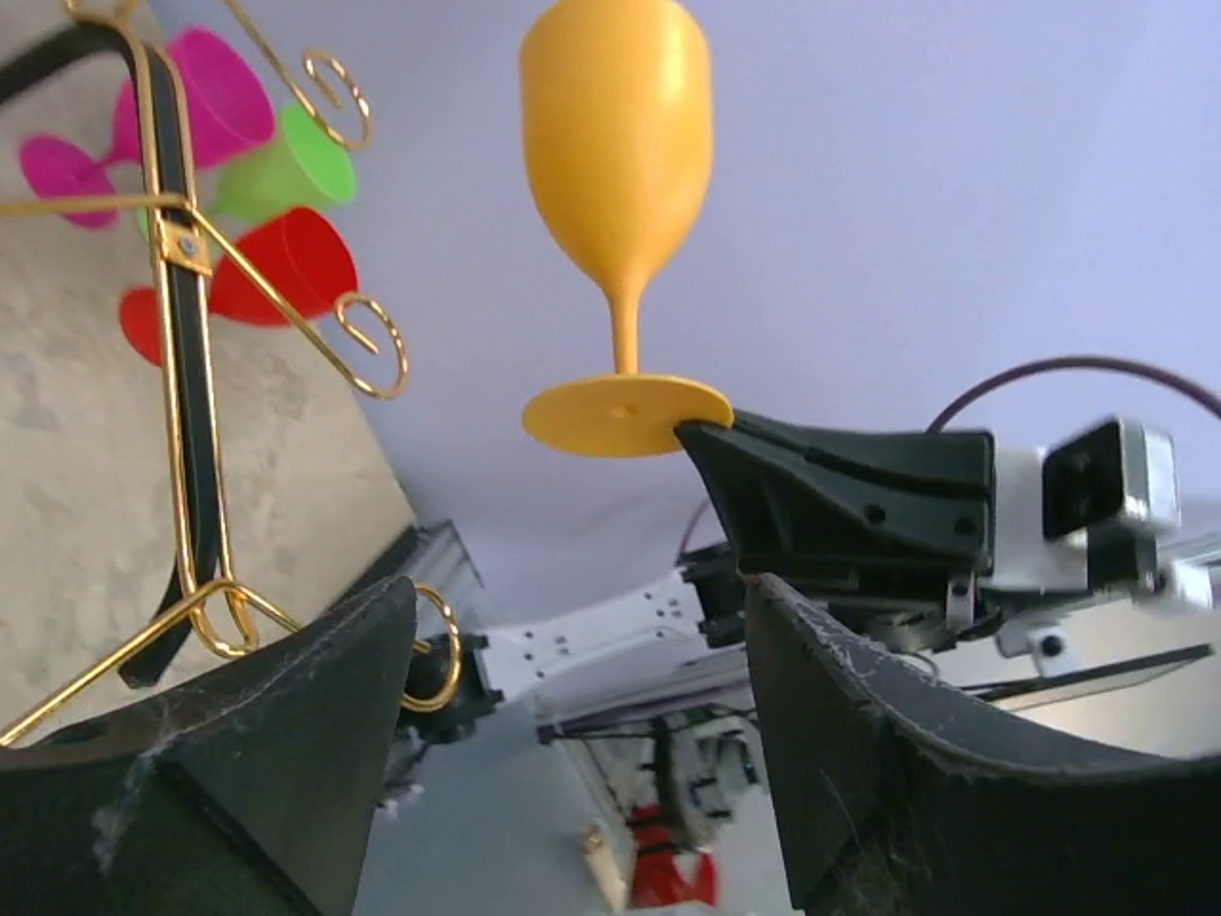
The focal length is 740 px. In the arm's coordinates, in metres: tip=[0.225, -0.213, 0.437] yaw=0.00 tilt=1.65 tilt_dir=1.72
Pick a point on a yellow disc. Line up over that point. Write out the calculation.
Yellow disc: at (603, 415)
Spot straight below the gripper: left of the picture
Error right in the picture ≈ 0.036 m
Error up in the picture ≈ 0.117 m
Picture right, in the arm's axes = (cos(yaw), sin(yaw)) = (cos(0.00), sin(0.00)) = (1.000, 0.000)
Picture up, in the arm's axes = (-sin(yaw), cos(yaw)) = (0.000, 1.000)
Move = error right × picture right + error up × picture up = 0.036 × (1.000, 0.000) + 0.117 × (0.000, 1.000) = (0.036, 0.117) m
Goal = tip + move = (0.225, -0.213) + (0.036, 0.117) = (0.261, -0.096) m
Length of the move = √(0.036² + 0.117²) = 0.122 m
Lined up before moving (within 0.02 m)? 0.122 ≥ 0.02, so no
